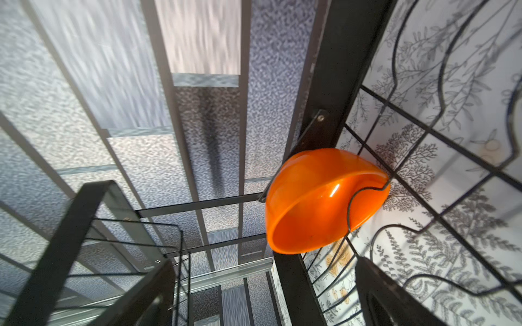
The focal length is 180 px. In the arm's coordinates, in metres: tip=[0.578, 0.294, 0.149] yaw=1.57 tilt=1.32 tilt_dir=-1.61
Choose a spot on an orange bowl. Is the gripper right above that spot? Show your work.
Orange bowl: pixel (319, 178)
Where the gripper would land: (451, 223)
Gap right in the picture: about -0.035 m
Gap up in the picture: about 0.025 m
Picture right, in the arm's axes = (cos(yaw), sin(yaw)) = (cos(1.57), sin(1.57)) = (0.001, 1.000)
Picture up, in the arm's axes = (-sin(yaw), cos(yaw)) = (-1.000, 0.001)
Move = gap right * picture right + gap up * picture up = -0.035 * (0.001, 1.000) + 0.025 * (-1.000, 0.001) = (-0.025, -0.035) m
Goal = tip + move = (0.578, 0.294) + (-0.025, -0.035) = (0.553, 0.259) m
Distance to move = sqrt((-0.025)^2 + (-0.035)^2) = 0.043 m
Lined up (within 0.02 m)? 0.043 >= 0.02, so no
